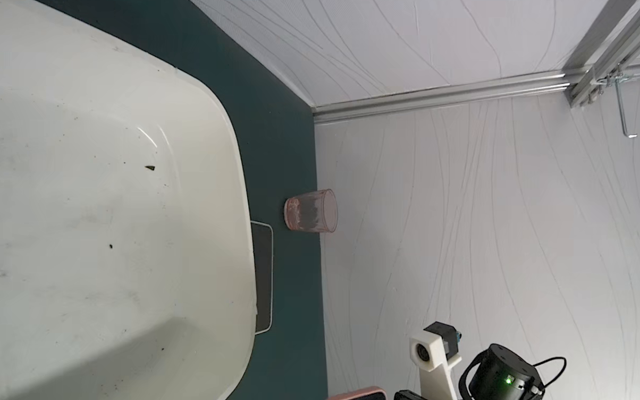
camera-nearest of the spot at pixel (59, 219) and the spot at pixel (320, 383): spot at pixel (59, 219)
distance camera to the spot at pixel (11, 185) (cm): 28.3
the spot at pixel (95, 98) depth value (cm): 33.0
